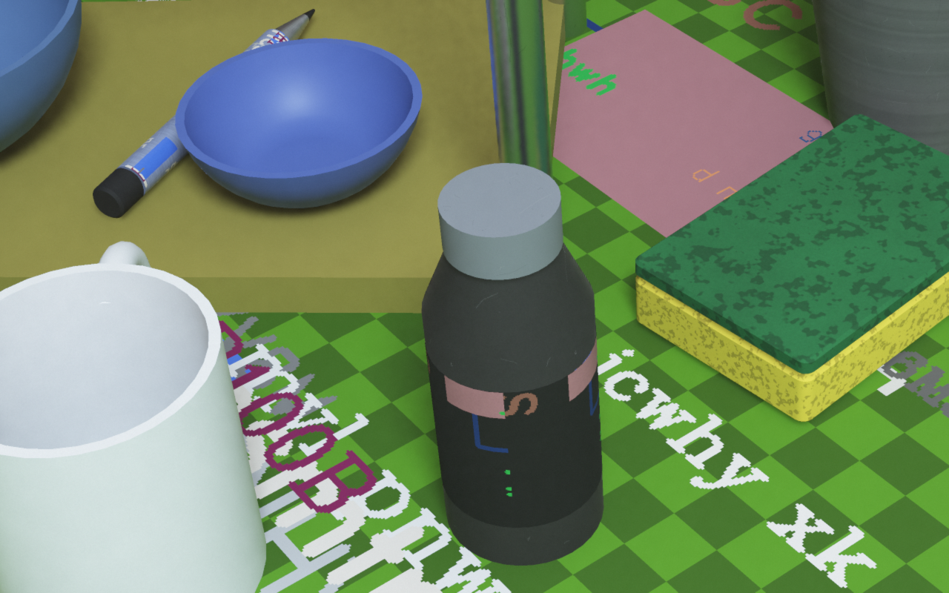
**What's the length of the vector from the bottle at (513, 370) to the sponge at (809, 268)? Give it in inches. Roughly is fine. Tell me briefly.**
Just about 5 inches.

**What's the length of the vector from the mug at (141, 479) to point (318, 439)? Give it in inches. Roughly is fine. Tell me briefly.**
Just about 4 inches.

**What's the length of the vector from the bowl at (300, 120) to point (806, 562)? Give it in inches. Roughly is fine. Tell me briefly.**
Just about 10 inches.

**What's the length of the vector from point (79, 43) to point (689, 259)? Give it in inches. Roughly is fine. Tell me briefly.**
Just about 11 inches.

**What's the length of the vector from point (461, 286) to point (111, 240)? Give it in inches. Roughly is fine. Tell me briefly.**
Just about 7 inches.

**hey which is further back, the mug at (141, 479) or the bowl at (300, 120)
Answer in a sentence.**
The bowl sits farther back.

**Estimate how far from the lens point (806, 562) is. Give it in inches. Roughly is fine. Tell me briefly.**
Approximately 20 inches.

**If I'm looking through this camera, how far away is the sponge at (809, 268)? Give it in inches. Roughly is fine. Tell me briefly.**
Around 22 inches.

